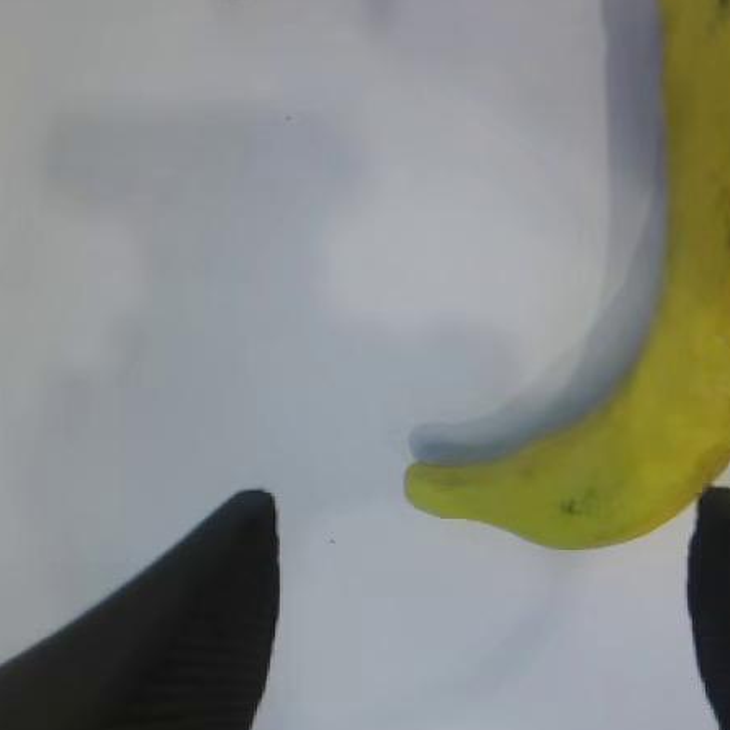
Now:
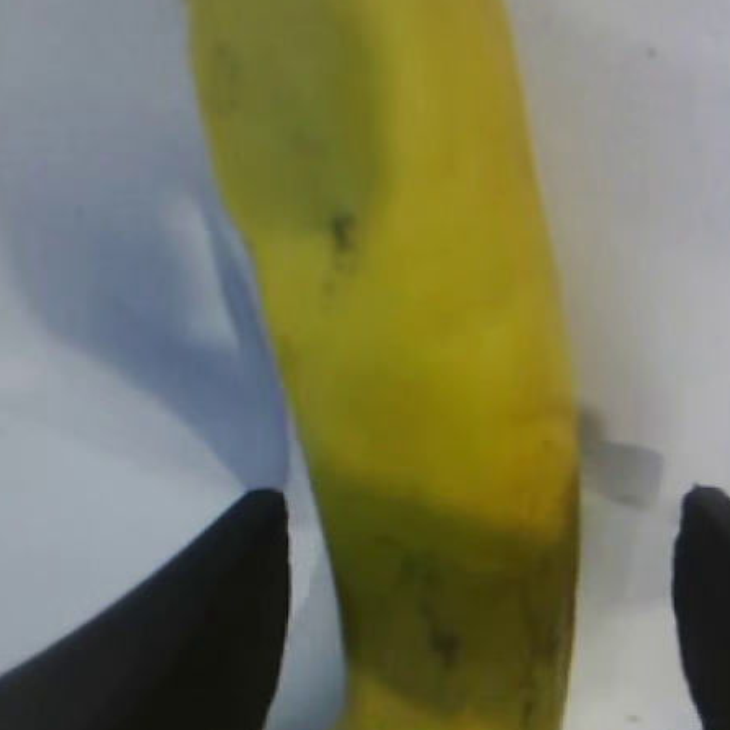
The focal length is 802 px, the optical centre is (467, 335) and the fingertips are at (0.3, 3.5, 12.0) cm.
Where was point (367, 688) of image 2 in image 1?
[678, 290]
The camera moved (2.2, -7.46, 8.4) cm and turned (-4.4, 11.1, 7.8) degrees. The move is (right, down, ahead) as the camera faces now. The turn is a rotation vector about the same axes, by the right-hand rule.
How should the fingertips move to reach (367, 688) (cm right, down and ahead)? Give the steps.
Same point in image 1: (678, 290)
Lens distortion: small
Corrected for the turn = (678, 290) rotated by (4.4, -11.1, -7.8) degrees = (508, 213)
Shift in y = 213 - 688 = -475 px
Pixels from centre = 213 - 335 = -122 px
Depth = (focal length × move down - pixels from centre × move ahead) / shift = (802 × (-7.46) - (-122) × 8.4) / (-475) = (-5982.92 - (-1024.8)) / (-475) = -4958.12 / (-475) = 10.4 cm
Right of the camera = (x - centre x) × depth / focal length = (367 - 467) × 10.4 / 802 = -1.3 cm
Down from the camera = (y - centre y) × depth / focal length = (688 - 335) × 10.4 / 802 = 4.6 cm
Offset = (right, down, depth) - fingertips = (-1.3, 4.6, 10.4) - (0.3, 3.5, 12.0) = (-1.6, 1.1, -1.6) cm
Between the fingers? yes
